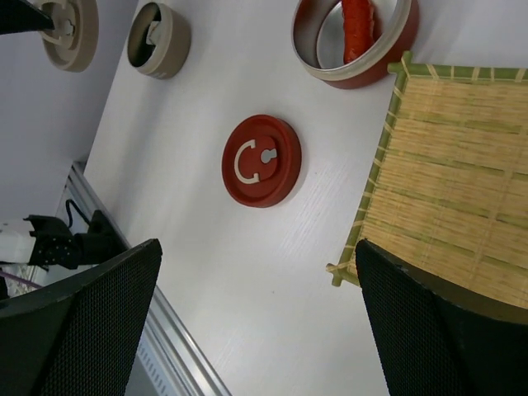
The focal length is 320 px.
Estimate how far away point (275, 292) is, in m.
0.390
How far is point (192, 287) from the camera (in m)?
0.489
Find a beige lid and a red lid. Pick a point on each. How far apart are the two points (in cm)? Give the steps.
Beige lid: pixel (70, 44), depth ≈ 40.9 cm
Red lid: pixel (261, 160), depth ≈ 39.7 cm
Offset in the image plane ≈ 28.6 cm
Depth offset = 40.9 - 39.7 = 1.2 cm
Distance = √(offset in the image plane² + depth offset²) = √(28.6² + 1.2²) = 28.6 cm
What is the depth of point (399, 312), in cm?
10.4
